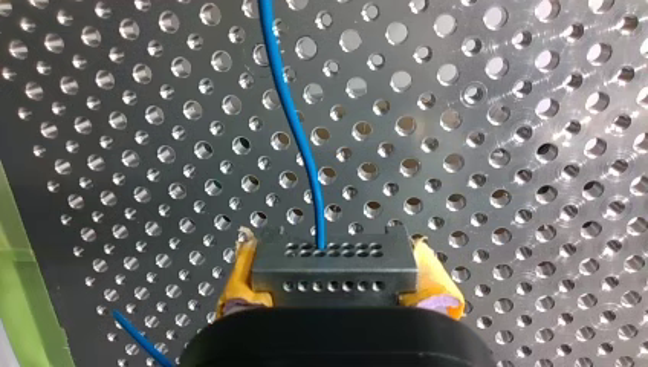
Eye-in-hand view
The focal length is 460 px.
**Question:** Which has the lower depth value, the connector located at (333, 265) or the spot at pixel (52, 201)?
**Answer:** The connector located at (333, 265).

**Question:** What distance is the spot at pixel (616, 246) from the camera at?
**Answer:** Around 22.1 cm.

**Question:** Please tell me the depth of the spot at pixel (321, 97) as seen from the camera.
**Answer:** Around 21.3 cm.

**Question:** distance camera the spot at pixel (605, 182)
**Answer:** Around 20.9 cm.

**Question:** How far is the spot at pixel (153, 156) from where the picture was taken?
**Answer:** Around 23.5 cm.

**Question:** Which is the far one, the spot at pixel (90, 78) or the spot at pixel (35, 294)?
**Answer:** The spot at pixel (35, 294).

